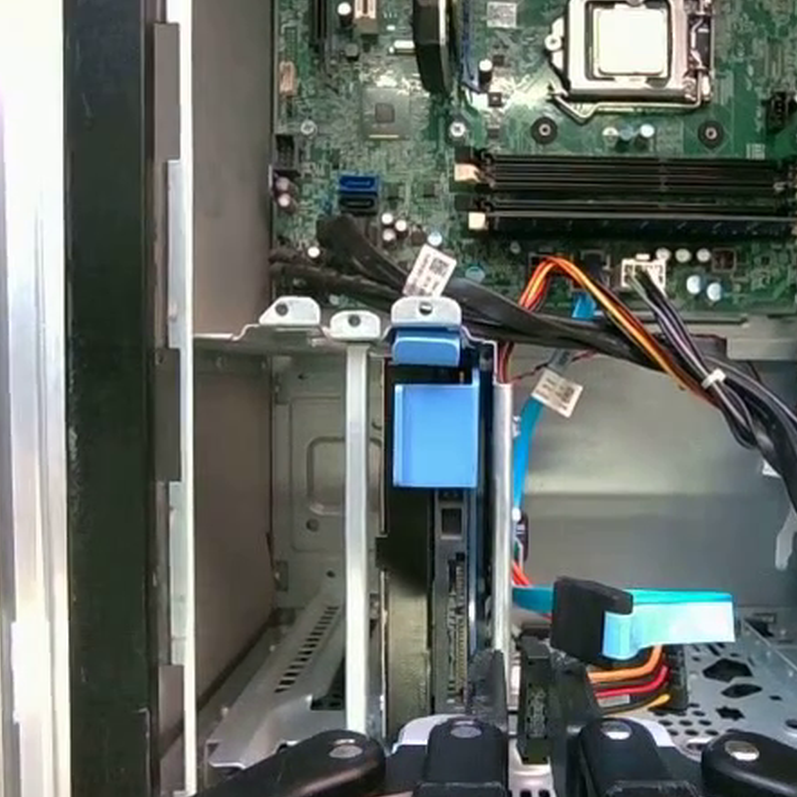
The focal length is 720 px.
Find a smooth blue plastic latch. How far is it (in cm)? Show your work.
Location: (435, 415)
Endpoints: (437, 384), (437, 487)
Span in the image = 487 − 384 = 103 px
Actual span ≈ 2.6 cm
Depth = focal length × actual span ÷ span in the image = 720 × 2.6 ÷ 103 = 18.2 cm
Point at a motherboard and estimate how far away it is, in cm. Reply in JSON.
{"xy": [612, 114], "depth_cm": 31.8}
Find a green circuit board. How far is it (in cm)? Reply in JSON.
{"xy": [354, 105], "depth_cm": 31.6}
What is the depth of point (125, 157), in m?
0.160
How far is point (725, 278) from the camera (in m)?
0.323
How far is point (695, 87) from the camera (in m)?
0.318
